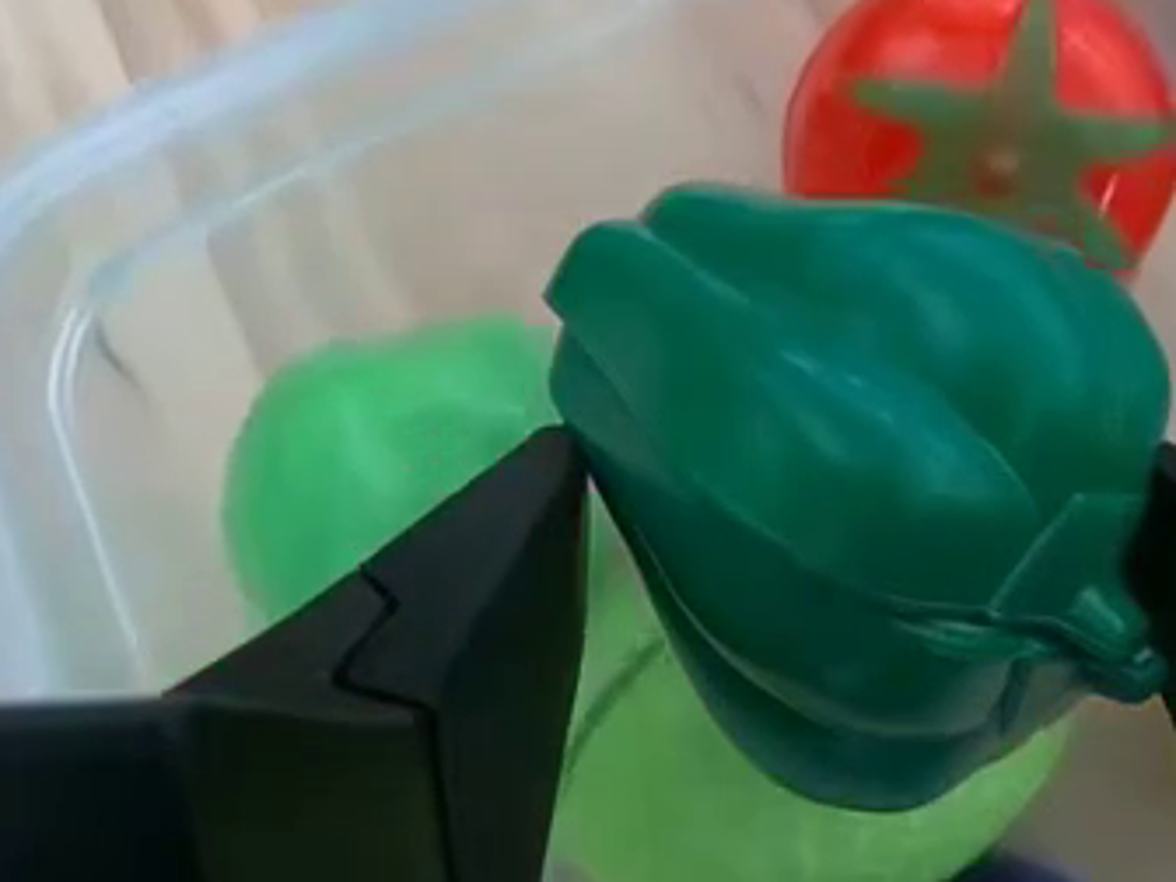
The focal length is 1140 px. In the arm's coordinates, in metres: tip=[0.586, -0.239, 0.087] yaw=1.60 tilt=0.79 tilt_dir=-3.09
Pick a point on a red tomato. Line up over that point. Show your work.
Red tomato: pixel (978, 103)
Going straight down, the gripper lands at: (850, 486)
Offset right in the picture ≈ 0.020 m
Offset up in the picture ≈ 0.054 m
Picture right, in the arm's axes = (cos(yaw), sin(yaw)) = (cos(1.60), sin(1.60)) = (-0.029, 1.000)
Picture up, in the arm's axes = (-sin(yaw), cos(yaw)) = (-1.000, -0.029)
Move = offset right × picture right + offset up × picture up = 0.020 × (-0.029, 1.000) + 0.054 × (-1.000, -0.029) = (-0.055, 0.018) m
New position = tip + move = (0.586, -0.239) + (-0.055, 0.018) = (0.531, -0.221) m
Length of the move = √((-0.055)² + 0.018²) = 0.058 m
Lined up before the move (within 0.02 m)? 0.058 ≥ 0.02, so no
